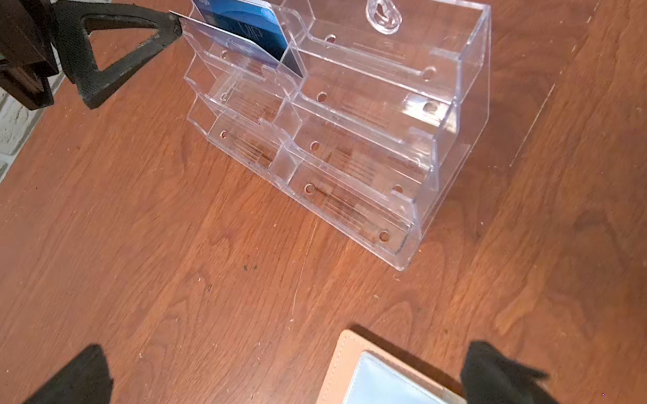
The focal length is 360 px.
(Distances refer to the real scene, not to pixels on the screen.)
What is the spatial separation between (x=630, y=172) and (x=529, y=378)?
107mm

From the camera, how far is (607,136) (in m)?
0.200

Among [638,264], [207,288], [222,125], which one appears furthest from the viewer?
[222,125]

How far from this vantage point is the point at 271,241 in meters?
0.263

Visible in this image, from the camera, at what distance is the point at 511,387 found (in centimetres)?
8.5

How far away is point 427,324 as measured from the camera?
0.700ft

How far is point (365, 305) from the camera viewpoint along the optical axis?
228mm

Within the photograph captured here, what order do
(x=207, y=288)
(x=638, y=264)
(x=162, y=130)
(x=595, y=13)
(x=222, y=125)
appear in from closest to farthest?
(x=638, y=264), (x=595, y=13), (x=207, y=288), (x=222, y=125), (x=162, y=130)

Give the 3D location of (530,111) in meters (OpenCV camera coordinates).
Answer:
(0.118, -0.050, 0.216)

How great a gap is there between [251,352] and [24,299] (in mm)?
287

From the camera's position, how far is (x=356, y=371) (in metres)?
0.213

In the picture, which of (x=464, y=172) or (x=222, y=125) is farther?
(x=222, y=125)

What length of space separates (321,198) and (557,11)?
180 millimetres

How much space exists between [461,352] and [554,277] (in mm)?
59

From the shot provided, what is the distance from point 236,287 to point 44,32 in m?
0.198

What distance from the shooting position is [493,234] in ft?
0.690

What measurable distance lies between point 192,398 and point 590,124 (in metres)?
0.294

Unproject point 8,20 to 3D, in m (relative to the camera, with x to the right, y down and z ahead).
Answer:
(-0.137, -0.073, 0.136)

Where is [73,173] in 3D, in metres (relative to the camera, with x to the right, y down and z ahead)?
(-0.285, -0.030, 0.380)

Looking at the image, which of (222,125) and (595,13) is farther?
(222,125)

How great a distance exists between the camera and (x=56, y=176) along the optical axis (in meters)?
0.392

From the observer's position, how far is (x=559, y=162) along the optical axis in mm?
206

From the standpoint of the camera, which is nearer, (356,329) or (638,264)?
(638,264)
